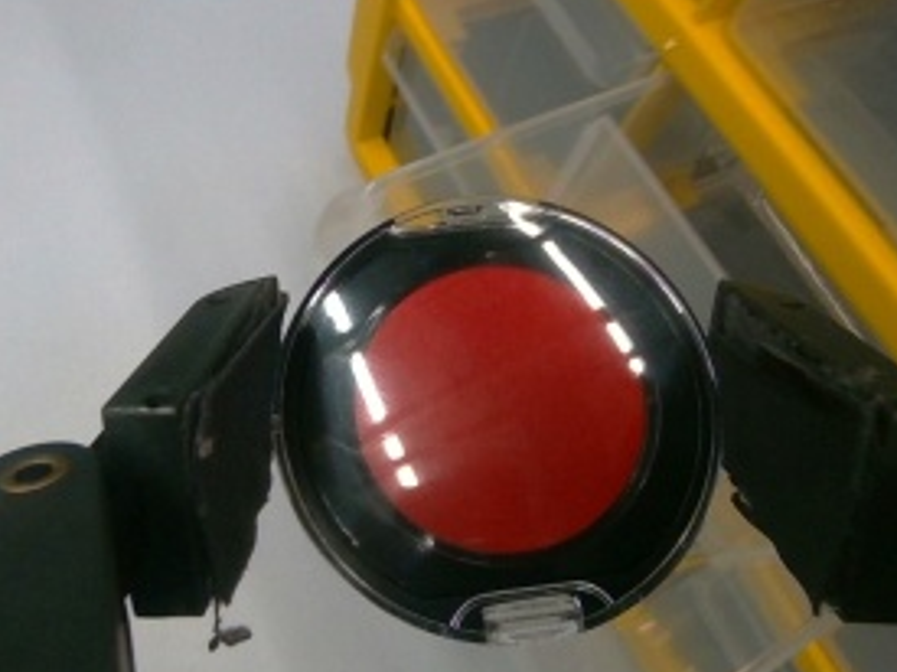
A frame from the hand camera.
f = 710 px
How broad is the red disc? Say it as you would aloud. three centimetres
